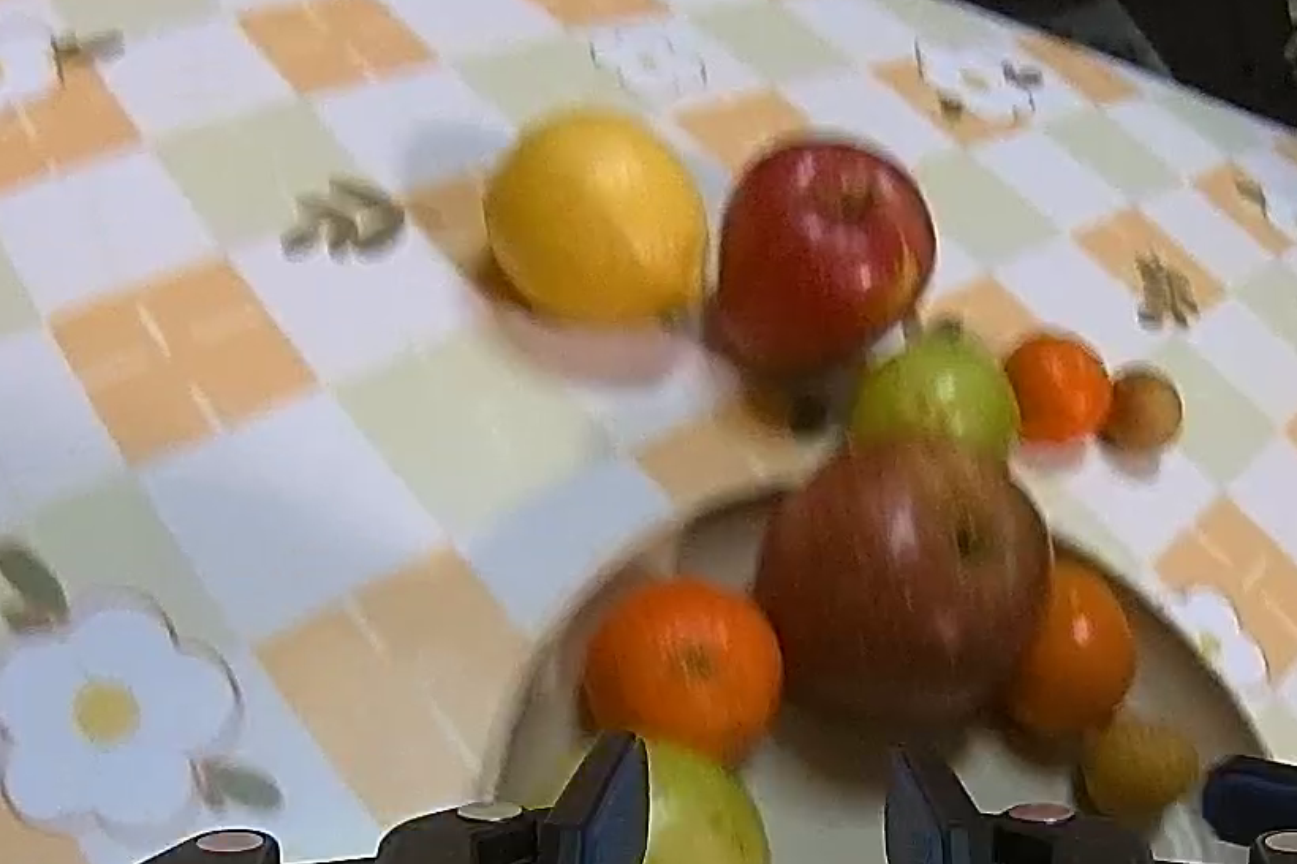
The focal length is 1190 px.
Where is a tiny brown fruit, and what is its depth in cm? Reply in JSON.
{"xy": [1144, 409], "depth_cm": 35.7}
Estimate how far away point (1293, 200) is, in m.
0.540
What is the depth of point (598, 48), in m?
0.414
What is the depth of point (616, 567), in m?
0.249
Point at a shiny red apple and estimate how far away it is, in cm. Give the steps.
Position in the image: (823, 250)
Edge pixels: (720, 232), (919, 305)
Size in the image = √((919 − 720)² + (305 − 232)²) = 212 px
True size ≈ 5.6 cm
Distance = focal length × true size / size in the image = 1190 × 5.6 / 212 = 31.4 cm
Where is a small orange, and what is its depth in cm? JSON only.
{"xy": [682, 662], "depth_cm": 22.8}
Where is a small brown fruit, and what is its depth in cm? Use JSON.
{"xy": [1139, 765], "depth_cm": 26.8}
